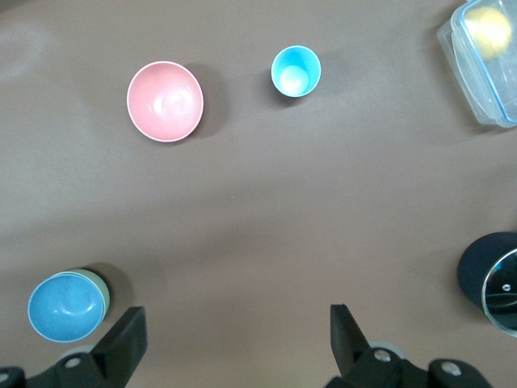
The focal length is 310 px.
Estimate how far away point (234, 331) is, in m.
0.66
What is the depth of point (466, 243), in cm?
59.2
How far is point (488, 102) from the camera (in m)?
0.50
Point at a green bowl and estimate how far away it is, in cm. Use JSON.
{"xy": [101, 284], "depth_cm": 62.9}
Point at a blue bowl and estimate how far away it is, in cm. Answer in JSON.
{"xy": [65, 307], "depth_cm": 63.4}
